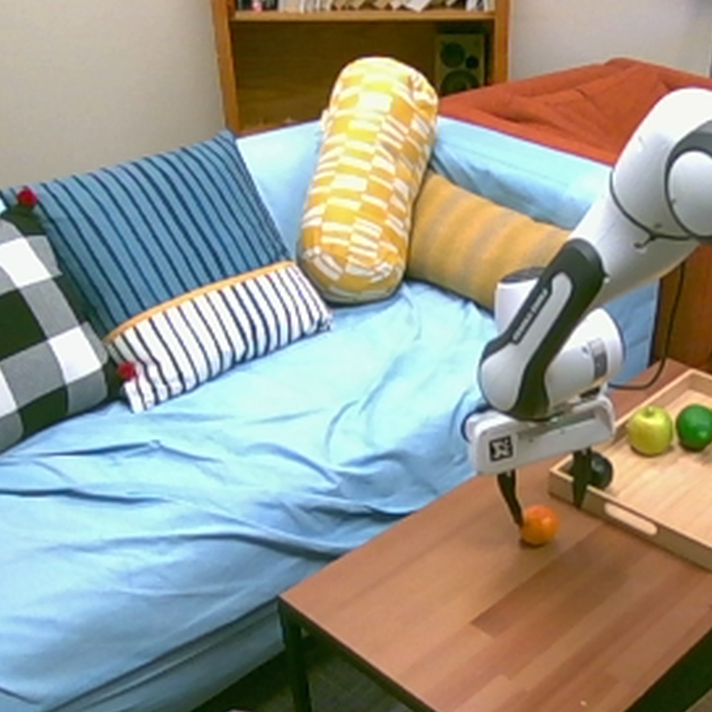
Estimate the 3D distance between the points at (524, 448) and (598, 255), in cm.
37.6
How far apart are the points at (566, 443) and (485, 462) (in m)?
0.11
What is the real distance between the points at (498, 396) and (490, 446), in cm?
17.0
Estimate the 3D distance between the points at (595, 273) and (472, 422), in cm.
34.7
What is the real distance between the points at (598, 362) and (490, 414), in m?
0.19
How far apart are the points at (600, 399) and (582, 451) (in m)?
0.08
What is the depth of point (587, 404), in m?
1.33
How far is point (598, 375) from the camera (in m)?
1.19
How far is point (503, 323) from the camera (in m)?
1.25
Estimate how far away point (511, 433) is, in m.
1.32
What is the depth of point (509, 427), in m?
1.32
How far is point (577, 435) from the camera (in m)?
1.36
